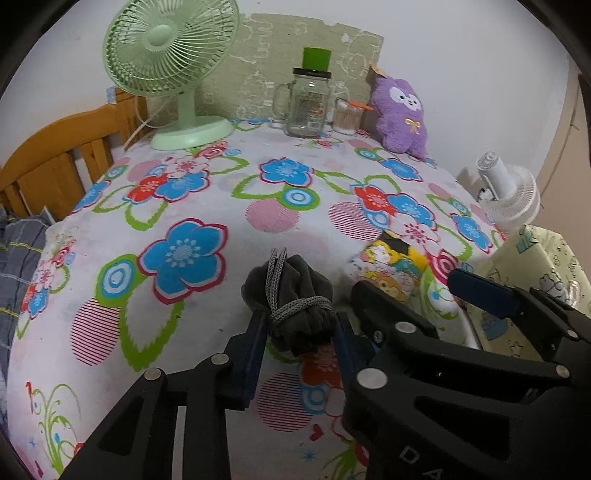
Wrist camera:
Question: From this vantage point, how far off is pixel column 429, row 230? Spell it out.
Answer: Twenty-five centimetres.

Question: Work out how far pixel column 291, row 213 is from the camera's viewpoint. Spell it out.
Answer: Twenty-three centimetres.

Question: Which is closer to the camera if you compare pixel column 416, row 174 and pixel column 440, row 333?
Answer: Pixel column 440, row 333.

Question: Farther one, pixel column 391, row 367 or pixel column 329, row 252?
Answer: Pixel column 329, row 252.

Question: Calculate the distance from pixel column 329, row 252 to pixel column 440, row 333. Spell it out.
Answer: Twelve centimetres.

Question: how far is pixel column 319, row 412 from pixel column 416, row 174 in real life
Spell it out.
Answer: Forty-one centimetres.

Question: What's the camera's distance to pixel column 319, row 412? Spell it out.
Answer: Eleven centimetres.

